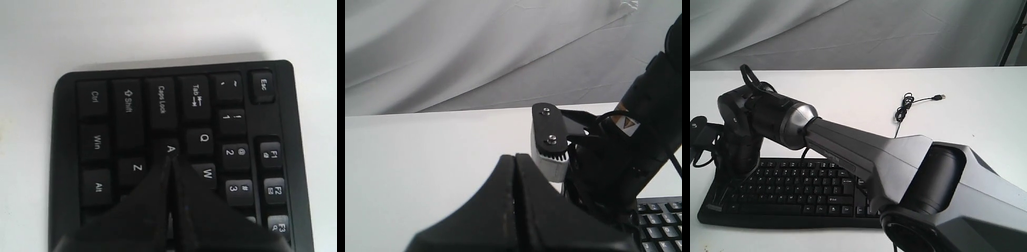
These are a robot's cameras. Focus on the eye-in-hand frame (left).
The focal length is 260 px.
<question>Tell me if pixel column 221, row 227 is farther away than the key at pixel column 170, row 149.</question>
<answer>Nope.</answer>
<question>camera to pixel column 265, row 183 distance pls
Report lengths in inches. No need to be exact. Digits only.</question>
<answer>5</answer>
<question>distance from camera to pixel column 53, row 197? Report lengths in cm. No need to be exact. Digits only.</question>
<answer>14</answer>
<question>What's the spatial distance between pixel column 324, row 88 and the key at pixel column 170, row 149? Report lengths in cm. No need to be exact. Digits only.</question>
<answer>11</answer>
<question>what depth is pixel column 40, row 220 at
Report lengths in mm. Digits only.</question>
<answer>156</answer>
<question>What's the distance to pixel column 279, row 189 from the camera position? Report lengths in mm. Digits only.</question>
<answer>140</answer>
